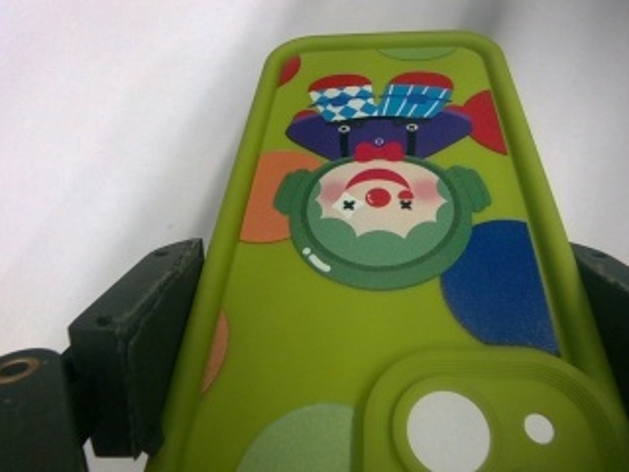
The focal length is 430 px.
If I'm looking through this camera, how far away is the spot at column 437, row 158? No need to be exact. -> 9 cm
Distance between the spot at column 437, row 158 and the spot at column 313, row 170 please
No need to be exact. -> 3 cm
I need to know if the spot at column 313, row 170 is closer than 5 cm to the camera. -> no
